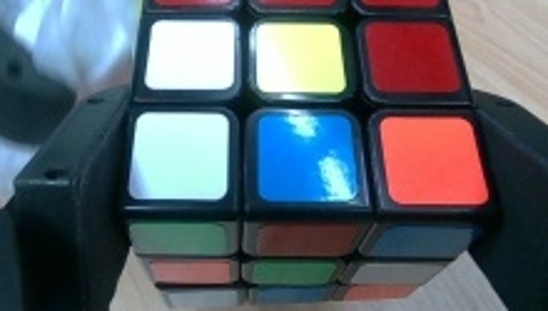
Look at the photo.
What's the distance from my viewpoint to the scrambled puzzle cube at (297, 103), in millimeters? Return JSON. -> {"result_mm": 78}
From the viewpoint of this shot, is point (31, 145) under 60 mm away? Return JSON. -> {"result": false}
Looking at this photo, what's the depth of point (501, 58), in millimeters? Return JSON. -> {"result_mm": 237}
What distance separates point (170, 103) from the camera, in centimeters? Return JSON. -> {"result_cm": 7.6}
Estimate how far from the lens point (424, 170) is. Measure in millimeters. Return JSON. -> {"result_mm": 74}
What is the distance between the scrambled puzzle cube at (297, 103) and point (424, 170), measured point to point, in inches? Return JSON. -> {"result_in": 0.8}
